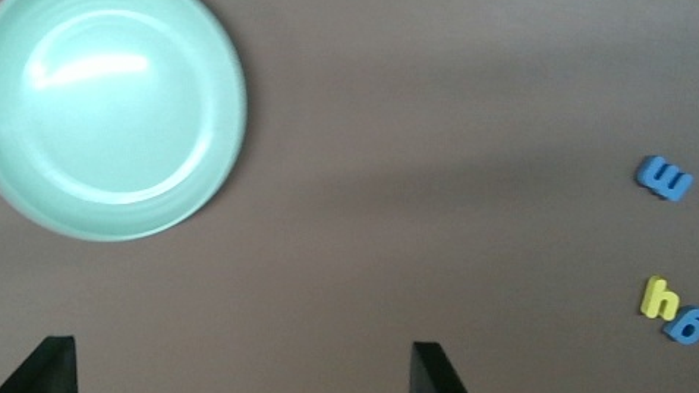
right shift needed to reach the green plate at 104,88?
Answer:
No
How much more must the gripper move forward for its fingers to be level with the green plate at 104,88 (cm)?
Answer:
Approx. 27.0 centimetres
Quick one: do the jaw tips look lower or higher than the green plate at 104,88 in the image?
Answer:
Lower
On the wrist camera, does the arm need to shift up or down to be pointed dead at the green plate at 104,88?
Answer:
Up
